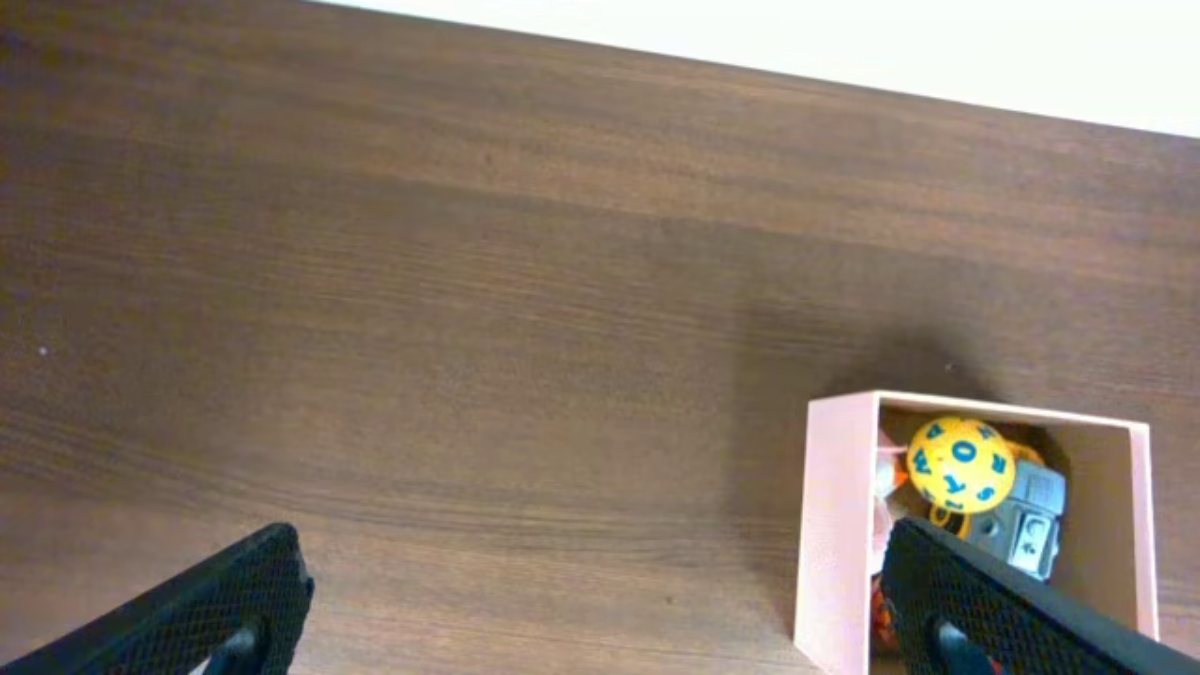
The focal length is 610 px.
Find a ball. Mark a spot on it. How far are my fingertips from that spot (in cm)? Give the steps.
Where the fingertips would meet: at (597, 554), depth ≈ 9.5 cm
Ball: at (960, 456), depth ≈ 39.8 cm
Ahead = object depth − fingertip depth = 39.8 − 9.5 = 30.3 cm
Right of the fingertips ≈ 23.6 cm
Down from the fingertips ≈ 4.4 cm
Distance = √(ahead² + right² + down²) = √(30.3² + 23.6² + 4.4²) = 38.7 cm
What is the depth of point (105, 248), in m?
0.469
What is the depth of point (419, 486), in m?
0.456
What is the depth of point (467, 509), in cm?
45.6
